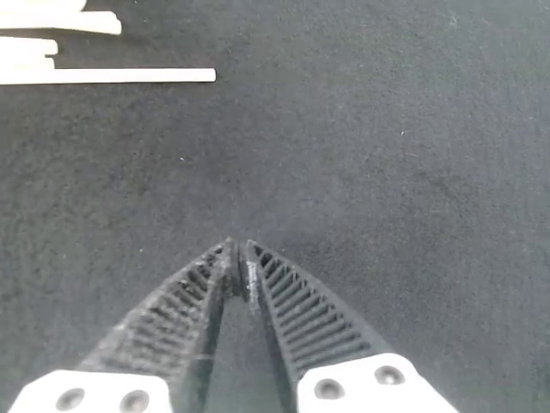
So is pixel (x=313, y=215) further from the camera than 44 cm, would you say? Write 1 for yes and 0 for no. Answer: 0
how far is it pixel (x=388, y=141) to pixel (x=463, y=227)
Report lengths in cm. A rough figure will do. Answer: distance from pixel (x=388, y=141) to pixel (x=463, y=227) is roughly 6 cm
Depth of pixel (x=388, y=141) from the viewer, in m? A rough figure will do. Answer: Relative to the camera, pixel (x=388, y=141) sits at a depth of 0.20 m.
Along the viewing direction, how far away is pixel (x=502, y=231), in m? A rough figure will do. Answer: The z-distance from the camera to pixel (x=502, y=231) is 0.20 m.
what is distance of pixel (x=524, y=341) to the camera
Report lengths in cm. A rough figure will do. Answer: In this image, the depth of pixel (x=524, y=341) is roughly 19 cm.
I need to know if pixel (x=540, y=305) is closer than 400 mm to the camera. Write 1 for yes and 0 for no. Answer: 1
